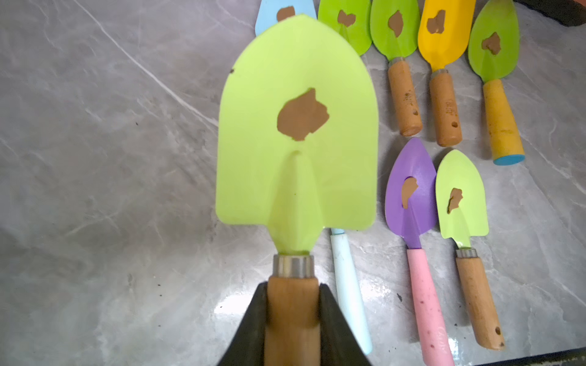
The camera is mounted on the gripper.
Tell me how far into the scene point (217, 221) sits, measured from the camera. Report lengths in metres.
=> 0.21 m
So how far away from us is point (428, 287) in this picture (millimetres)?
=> 206 mm
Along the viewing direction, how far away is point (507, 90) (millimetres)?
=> 271 mm
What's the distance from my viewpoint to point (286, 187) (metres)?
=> 0.10 m
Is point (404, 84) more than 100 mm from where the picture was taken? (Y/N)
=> Y
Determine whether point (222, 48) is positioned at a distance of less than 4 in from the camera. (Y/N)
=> N
